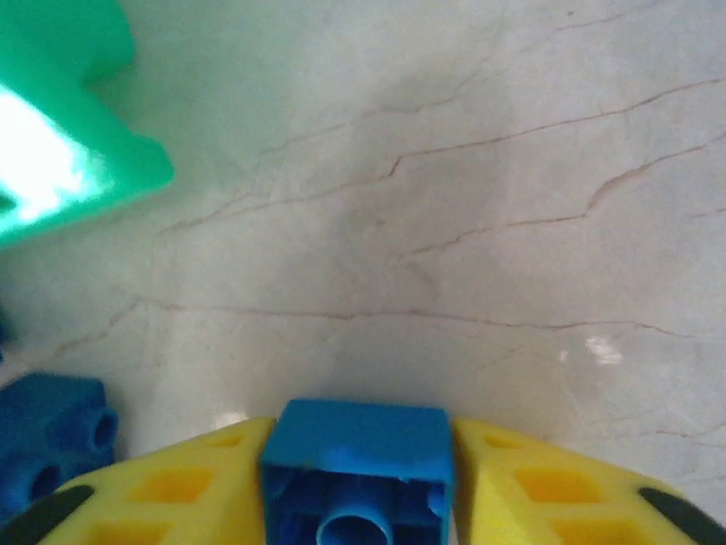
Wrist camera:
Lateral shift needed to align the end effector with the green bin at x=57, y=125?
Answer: Left: 3.3 centimetres.
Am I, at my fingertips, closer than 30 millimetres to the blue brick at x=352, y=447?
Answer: Yes.
